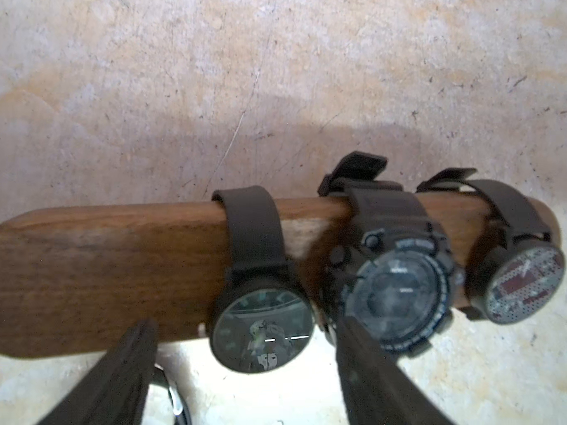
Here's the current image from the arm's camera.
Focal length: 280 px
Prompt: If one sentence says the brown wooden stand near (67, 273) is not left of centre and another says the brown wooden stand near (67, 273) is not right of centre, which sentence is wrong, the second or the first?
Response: the first

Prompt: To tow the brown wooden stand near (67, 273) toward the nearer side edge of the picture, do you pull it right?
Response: no

